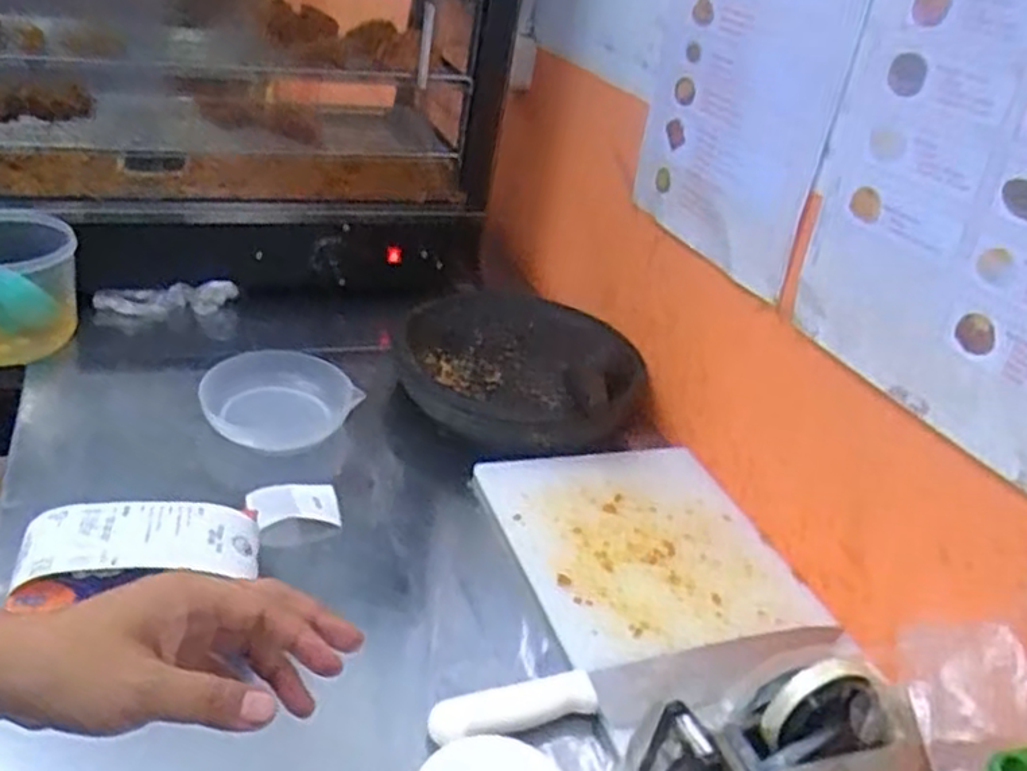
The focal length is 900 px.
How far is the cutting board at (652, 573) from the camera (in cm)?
85.6
